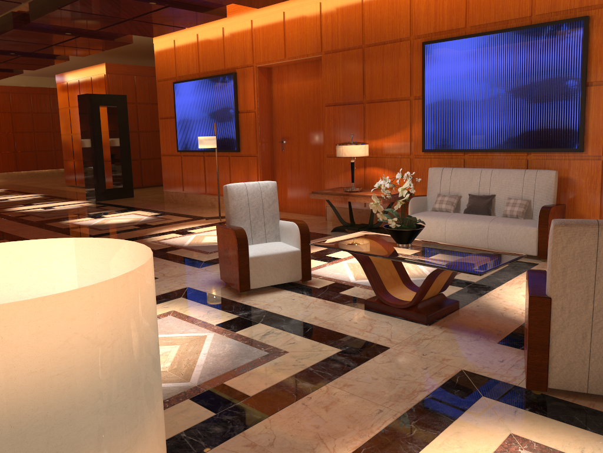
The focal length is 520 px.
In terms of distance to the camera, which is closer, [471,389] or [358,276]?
[471,389]

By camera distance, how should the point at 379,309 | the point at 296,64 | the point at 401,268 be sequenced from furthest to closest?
the point at 296,64, the point at 401,268, the point at 379,309

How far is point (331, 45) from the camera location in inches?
316

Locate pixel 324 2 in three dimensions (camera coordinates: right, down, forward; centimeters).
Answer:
(35, -312, 803)

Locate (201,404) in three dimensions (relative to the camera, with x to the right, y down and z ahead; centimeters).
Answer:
(-53, 106, 279)

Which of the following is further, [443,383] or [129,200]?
[129,200]

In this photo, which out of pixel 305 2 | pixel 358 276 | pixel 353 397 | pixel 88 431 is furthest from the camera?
pixel 305 2

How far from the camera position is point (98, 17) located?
26.1 ft

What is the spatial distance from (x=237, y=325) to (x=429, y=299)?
59.1 inches

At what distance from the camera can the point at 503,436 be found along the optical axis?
242 cm

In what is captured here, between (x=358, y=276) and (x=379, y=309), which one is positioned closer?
(x=379, y=309)

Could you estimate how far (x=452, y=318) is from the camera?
395 cm

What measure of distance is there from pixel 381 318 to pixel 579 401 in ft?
5.09

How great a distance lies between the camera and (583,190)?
19.2ft

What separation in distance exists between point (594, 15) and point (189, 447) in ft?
18.9

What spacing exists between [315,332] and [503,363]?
1267 mm

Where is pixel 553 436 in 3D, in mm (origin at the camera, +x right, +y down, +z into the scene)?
(1163, 1063, 2410)

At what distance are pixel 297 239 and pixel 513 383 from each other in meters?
2.43

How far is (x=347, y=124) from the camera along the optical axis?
8000mm

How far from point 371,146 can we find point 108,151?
9453mm

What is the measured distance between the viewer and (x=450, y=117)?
22.2ft

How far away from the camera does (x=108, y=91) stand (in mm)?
14333

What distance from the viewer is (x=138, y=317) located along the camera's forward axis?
0.58m
